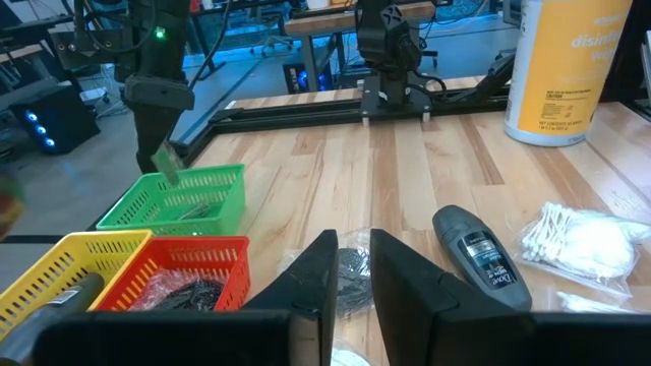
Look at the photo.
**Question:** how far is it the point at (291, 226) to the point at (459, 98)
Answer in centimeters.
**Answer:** 38.6

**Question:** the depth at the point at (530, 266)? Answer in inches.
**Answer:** 12.0

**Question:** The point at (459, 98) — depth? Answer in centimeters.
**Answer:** 58.1

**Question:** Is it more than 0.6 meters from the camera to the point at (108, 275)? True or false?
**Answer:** False

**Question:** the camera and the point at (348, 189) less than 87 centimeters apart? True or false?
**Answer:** True

